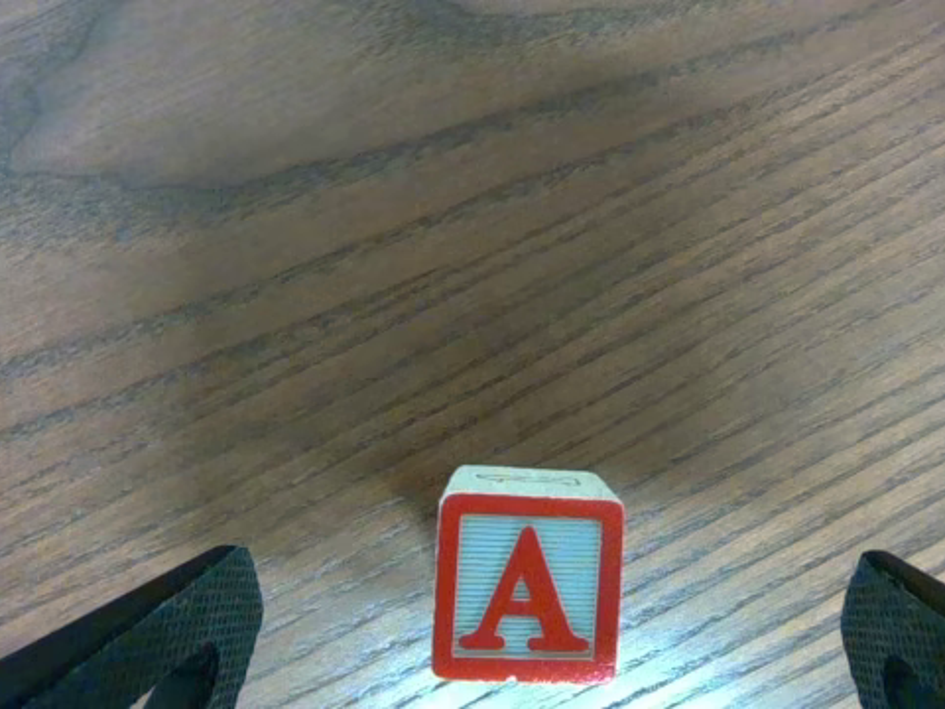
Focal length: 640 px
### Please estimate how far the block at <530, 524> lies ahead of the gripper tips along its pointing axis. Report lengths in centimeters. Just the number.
0.7

